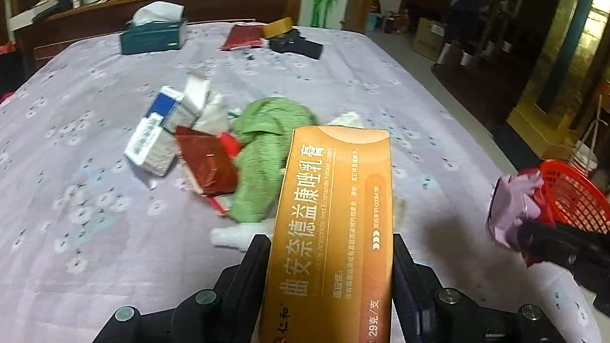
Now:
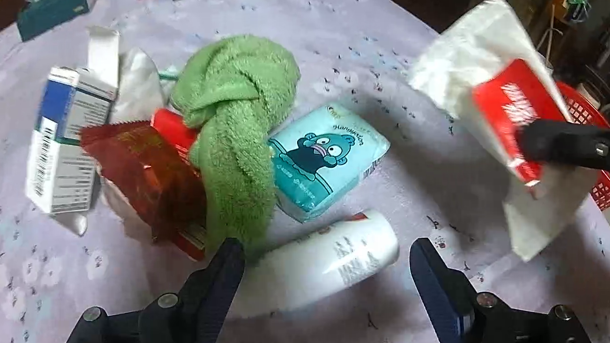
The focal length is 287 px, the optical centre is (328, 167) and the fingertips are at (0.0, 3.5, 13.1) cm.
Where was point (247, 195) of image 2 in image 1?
[262, 187]
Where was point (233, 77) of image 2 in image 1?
[269, 120]
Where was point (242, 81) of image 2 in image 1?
[274, 123]
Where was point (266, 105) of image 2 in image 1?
[285, 139]
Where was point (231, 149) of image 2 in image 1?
[259, 159]
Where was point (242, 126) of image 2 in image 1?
[268, 147]
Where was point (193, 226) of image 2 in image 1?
[226, 196]
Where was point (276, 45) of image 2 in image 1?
[302, 107]
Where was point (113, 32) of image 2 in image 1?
[205, 77]
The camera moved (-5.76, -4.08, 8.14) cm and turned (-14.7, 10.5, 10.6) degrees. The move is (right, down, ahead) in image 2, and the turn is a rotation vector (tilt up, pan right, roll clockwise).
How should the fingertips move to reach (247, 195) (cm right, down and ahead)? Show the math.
Match in image 1: (262, 187)
Lens distortion: small
Corrected for the turn = (262, 187) rotated by (14.7, -10.5, -10.6) degrees = (201, 130)
Parallax in y = 130 − 195 = -65 px
Pixels from centre = 130 − 167 = -37 px
Depth = (focal length × move down − pixels from centre × move ahead) / parallax = (287 × (-4.08) − (-37) × 8.14) / (-65) = (-1170.96 − (-301.18)) / (-65) = -869.78 / (-65) = 13.4 cm
Right of the camera ≈ -3.9 cm
Down from the camera ≈ 1.4 cm
Offset = (right, down, depth) − fingertips = (-3.9, 1.4, 13.4) − (0.0, 3.5, 13.1) = (-3.9, -2.1, 0.3) cm
If I closed now, would that point be between the fingertips? no
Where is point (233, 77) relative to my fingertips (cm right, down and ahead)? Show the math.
Match in image 1: (269, 120)
Lens distortion: too large to triangulate
Estimated depth ≈ 12.5 cm
Right of the camera ≈ -4.5 cm
Down from the camera ≈ -4.2 cm
Offset = (right, down, depth) − fingertips = (-4.5, -4.2, 12.5) − (0.0, 3.5, 13.1) = (-4.5, -7.7, -0.6) cm
If I closed now, would that point be between the fingertips? no
